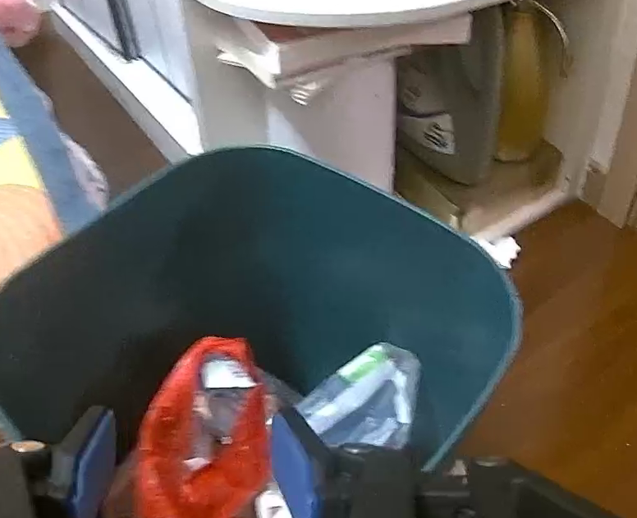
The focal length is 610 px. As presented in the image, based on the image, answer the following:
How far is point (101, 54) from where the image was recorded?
123.2 centimetres

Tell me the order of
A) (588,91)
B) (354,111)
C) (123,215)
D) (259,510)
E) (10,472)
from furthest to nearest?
(588,91), (354,111), (259,510), (123,215), (10,472)

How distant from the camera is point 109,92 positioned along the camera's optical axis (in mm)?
1282

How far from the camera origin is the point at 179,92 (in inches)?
42.55

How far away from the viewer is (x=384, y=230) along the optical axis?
340 millimetres

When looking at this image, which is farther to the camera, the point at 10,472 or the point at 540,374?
the point at 540,374

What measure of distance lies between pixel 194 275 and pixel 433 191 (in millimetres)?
581

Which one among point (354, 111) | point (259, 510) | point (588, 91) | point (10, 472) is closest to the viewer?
point (10, 472)

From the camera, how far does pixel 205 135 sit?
847mm

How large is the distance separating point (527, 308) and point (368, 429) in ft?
1.787

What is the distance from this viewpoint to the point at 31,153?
461mm

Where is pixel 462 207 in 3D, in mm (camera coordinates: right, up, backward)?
(214, 76, -886)

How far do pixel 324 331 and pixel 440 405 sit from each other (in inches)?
4.25

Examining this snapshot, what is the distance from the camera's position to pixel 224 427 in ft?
1.180

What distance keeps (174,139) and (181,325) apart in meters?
0.653

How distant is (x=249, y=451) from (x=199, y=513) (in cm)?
5.0

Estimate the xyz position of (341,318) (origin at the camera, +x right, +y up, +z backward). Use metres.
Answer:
(0.016, -0.040, -0.412)

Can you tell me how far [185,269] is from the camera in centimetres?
38.3

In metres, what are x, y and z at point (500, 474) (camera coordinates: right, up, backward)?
(0.030, -0.033, -0.091)

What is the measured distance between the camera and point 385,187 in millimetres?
877

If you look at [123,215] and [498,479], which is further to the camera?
[123,215]

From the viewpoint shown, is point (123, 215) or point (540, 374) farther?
point (540, 374)

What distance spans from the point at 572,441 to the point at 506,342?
521mm
